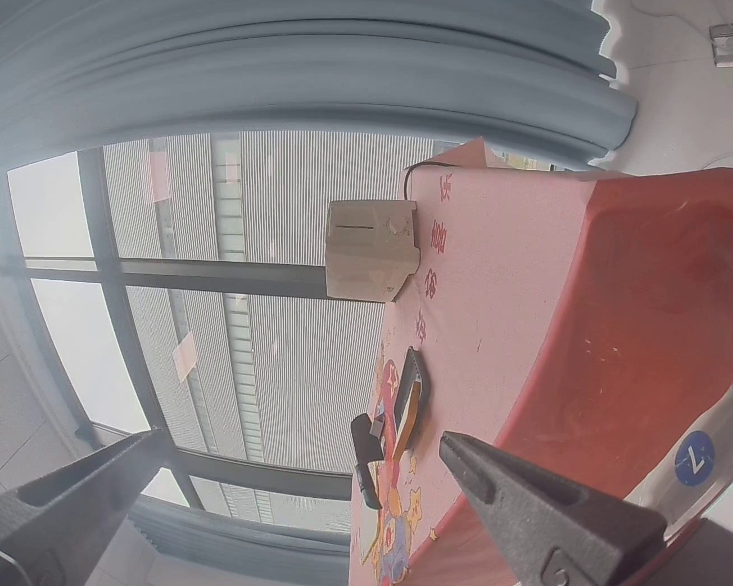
i need the depth for the point at (176, 536)
192 centimeters.
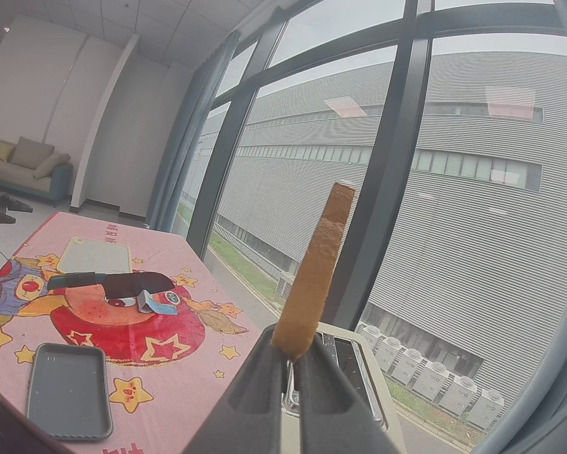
i need the depth for the point at (212, 18)
191 centimeters.
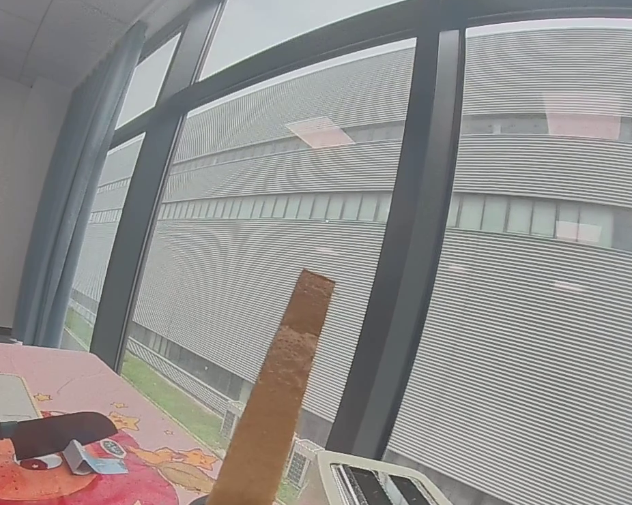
i need the depth for the point at (295, 111)
130 centimeters.
